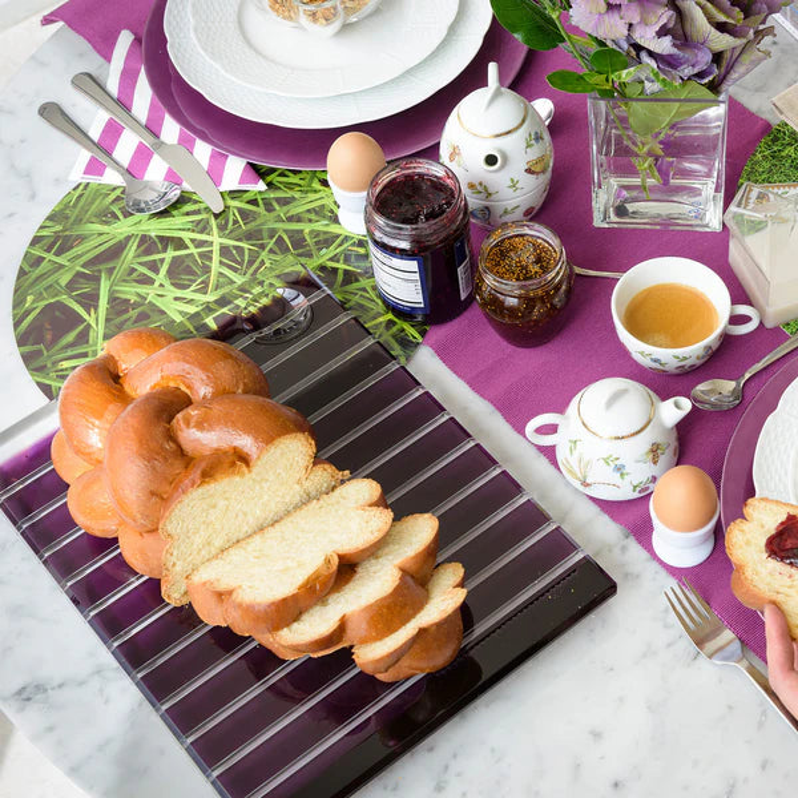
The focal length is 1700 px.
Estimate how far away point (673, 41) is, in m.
1.099
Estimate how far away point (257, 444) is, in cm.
111.5
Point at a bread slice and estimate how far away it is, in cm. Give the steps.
Position in the image: (291, 561)
Endpoints: (201, 617), (382, 500)
Apparent size = sqrt((382 - 201)^2 + (617 - 500)^2) = 216 px
Real size: about 14.0 cm
Distance = focal length * real size / apparent size = 1700 * 14.0 / 216 = 110.2 cm
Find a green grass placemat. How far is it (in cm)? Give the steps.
Position in the image: (184, 269)
Endpoints: (16, 289), (363, 245)
Apparent size = sqrt((363 - 16)^2 + (289 - 245)^2) = 350 px
Real size: about 27.6 cm
Distance = focal length * real size / apparent size = 1700 * 27.6 / 350 = 134.1 cm
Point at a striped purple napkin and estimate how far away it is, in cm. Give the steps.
Position in the image: (158, 124)
Endpoints: (107, 87), (264, 188)
Apparent size = sqrt((264 - 107)^2 + (188 - 87)^2) = 187 px
Real size: about 15.4 cm
Distance = focal length * real size / apparent size = 1700 * 15.4 / 187 = 140.0 cm
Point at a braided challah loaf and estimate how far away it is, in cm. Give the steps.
Position in the image: (248, 508)
Endpoints: (68, 381), (451, 656)
Apparent size = sqrt((451 - 68)^2 + (656 - 381)^2) = 472 px
Real size: about 30.9 cm
Distance = focal length * real size / apparent size = 1700 * 30.9 / 472 = 111.3 cm
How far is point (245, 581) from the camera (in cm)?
109.1
